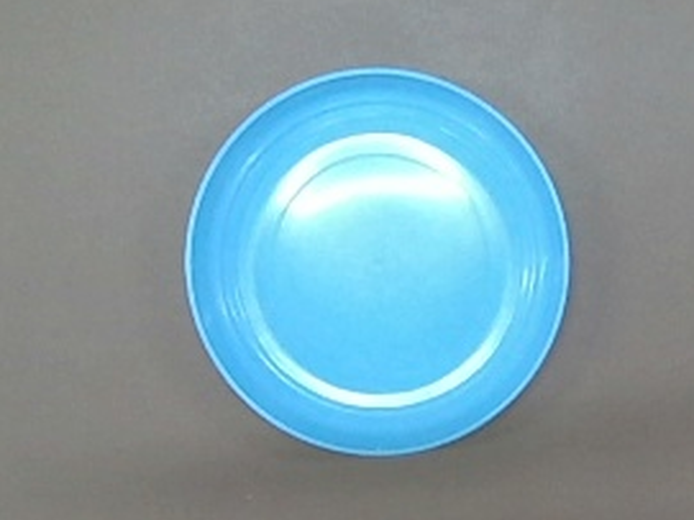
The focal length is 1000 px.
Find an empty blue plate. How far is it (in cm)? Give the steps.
Position in the image: (377, 265)
Edges: (185, 262), (569, 262)
Size in the image = 569 − 185 = 384 px
Real size ≈ 19.9 cm
Depth = focal length × real size / size in the image = 1000 × 19.9 / 384 = 51.8 cm
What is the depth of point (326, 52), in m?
0.515
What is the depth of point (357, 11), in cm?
51.2
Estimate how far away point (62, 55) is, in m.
0.517
